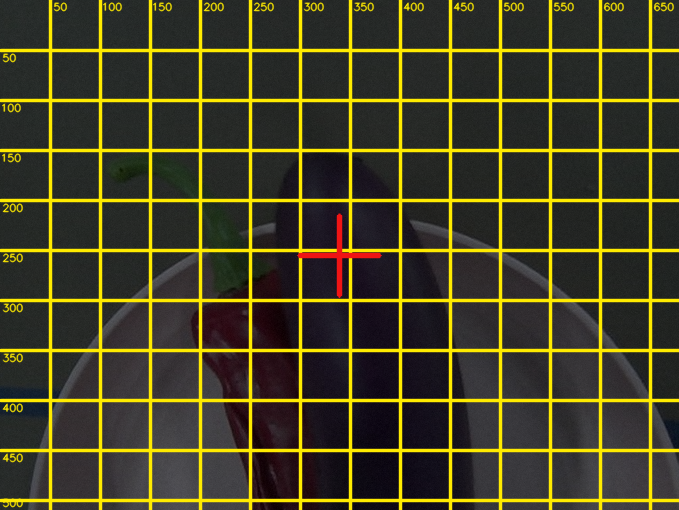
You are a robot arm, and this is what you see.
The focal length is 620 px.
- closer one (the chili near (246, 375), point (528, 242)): The chili near (246, 375)
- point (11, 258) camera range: 9 inches
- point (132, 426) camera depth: 8 inches
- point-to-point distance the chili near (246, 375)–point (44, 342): 4 inches
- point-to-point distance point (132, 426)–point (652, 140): 8 inches
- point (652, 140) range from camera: 8 inches
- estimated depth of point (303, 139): 9 inches
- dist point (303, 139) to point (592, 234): 4 inches
